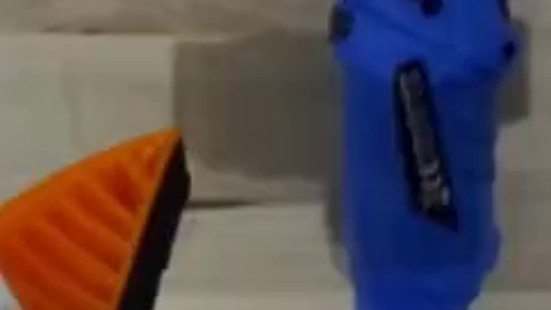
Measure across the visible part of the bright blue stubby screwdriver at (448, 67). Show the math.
True span ≈ 4.8 cm
Edges: (340, 67), (508, 67)
Apparent span = 508 − 340 = 168 px
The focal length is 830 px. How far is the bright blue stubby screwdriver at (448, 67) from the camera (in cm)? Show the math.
Depth = focal length × true span / apparent span = 830 × 4.8 / 168 = 23.7 cm
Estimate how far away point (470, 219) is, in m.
0.24
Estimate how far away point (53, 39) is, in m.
0.27
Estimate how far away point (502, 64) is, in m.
0.24
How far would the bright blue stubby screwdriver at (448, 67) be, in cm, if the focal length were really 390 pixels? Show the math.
Depth = focal length × true span / apparent span = 390 × 4.8 / 168 = 11.1 cm
